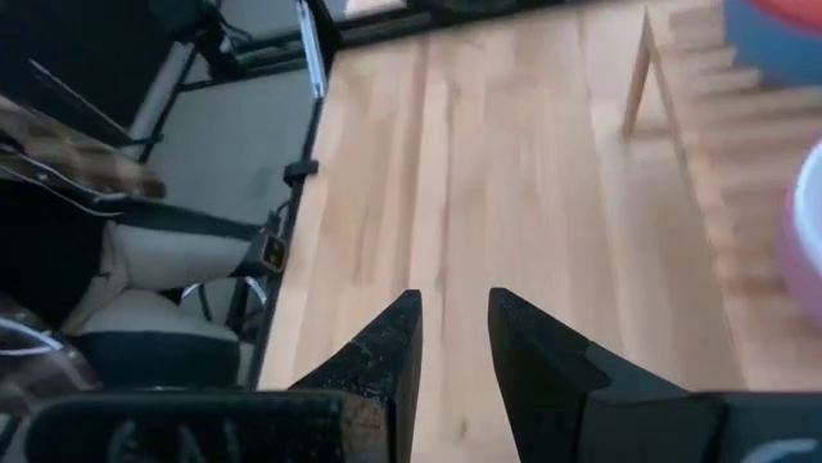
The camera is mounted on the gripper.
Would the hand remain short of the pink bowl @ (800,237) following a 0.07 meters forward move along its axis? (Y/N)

Y.

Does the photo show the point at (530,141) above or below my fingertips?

Above.

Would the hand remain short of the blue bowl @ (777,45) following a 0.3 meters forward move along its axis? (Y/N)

N.

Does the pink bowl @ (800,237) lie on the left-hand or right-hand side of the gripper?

Right.

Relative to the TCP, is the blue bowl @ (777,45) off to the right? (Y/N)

Y.

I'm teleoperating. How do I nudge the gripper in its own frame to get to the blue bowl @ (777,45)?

Right: 0.226 meters, then up: 0.076 meters, then forward: 0.196 meters.

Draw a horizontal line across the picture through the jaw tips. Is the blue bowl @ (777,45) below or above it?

Above.

